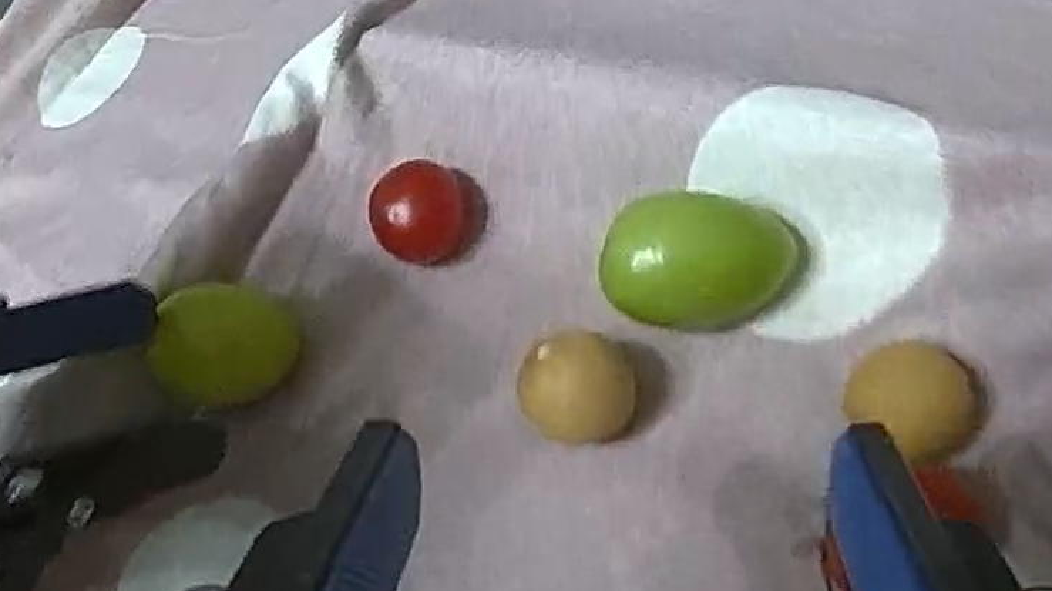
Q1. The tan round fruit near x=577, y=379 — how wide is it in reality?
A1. 2.8 centimetres

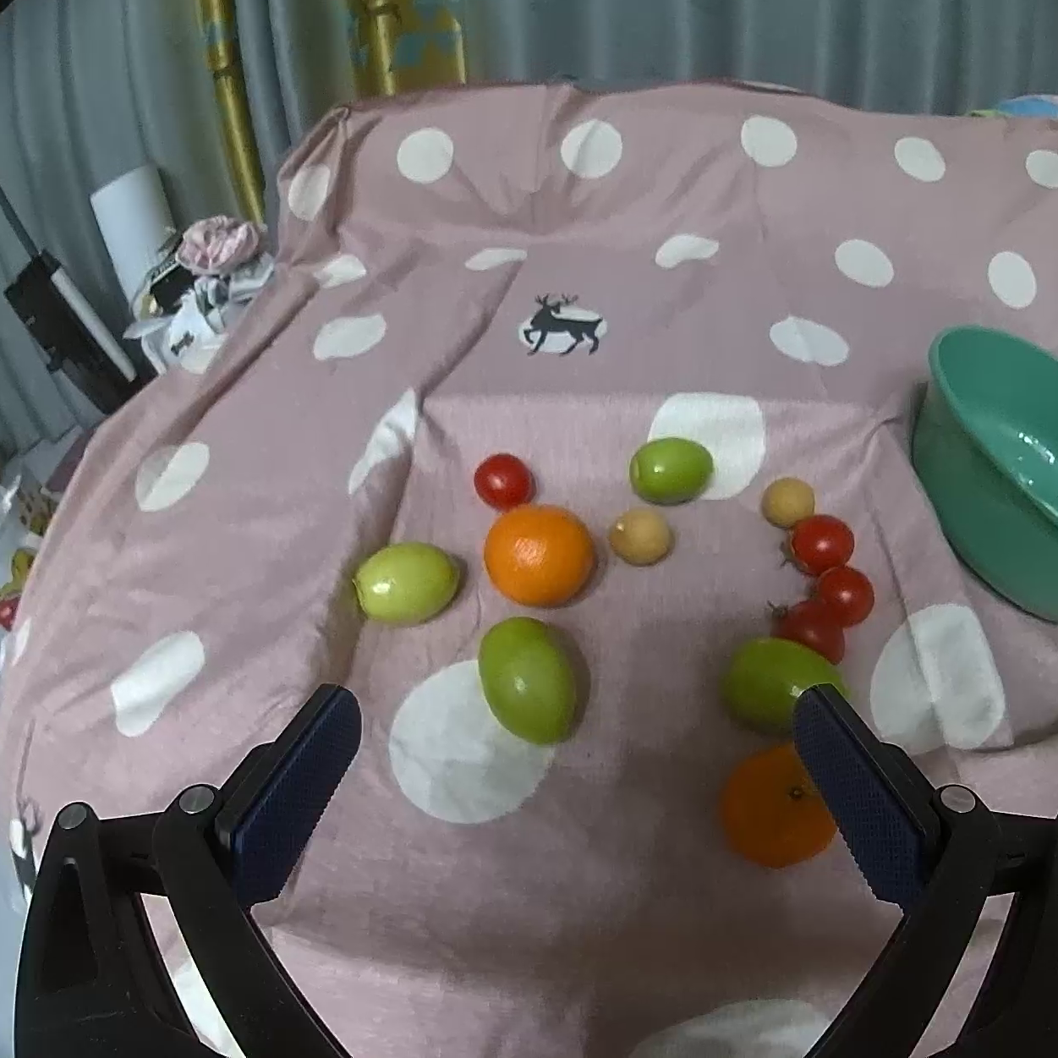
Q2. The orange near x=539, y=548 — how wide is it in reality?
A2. 4.5 centimetres

